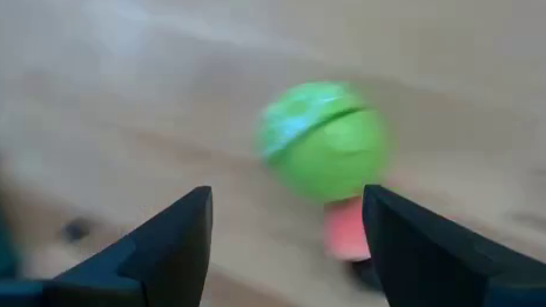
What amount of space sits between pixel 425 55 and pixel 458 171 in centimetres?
5.2

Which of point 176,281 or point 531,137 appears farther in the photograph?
point 531,137

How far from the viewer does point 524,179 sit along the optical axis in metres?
0.162

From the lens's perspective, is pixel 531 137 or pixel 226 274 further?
pixel 226 274

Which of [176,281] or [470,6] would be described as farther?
[470,6]

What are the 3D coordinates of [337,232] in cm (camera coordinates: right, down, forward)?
(2.8, 3.4, 16.9)

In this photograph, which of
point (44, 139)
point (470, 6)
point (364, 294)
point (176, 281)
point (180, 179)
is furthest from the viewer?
point (44, 139)

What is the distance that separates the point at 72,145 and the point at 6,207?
0.104 meters

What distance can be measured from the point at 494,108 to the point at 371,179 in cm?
5.8

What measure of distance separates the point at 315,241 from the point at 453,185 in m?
0.073

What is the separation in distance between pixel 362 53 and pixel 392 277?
10.9cm

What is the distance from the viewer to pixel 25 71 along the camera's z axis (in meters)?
0.250

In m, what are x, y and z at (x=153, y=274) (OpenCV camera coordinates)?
(-0.020, 0.020, 0.062)

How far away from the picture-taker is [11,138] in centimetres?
27.2

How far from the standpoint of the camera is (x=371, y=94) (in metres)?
0.174

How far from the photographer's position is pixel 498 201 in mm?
167

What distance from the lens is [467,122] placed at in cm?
16.3

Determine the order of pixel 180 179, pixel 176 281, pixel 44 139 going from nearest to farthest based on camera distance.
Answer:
pixel 176 281 → pixel 180 179 → pixel 44 139

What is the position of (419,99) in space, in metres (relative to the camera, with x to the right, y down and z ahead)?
(0.064, -0.024, 0.167)

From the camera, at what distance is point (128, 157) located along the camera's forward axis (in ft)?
0.774

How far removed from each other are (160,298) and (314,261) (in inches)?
5.97

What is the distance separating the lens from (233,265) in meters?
0.228

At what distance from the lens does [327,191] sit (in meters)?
0.159
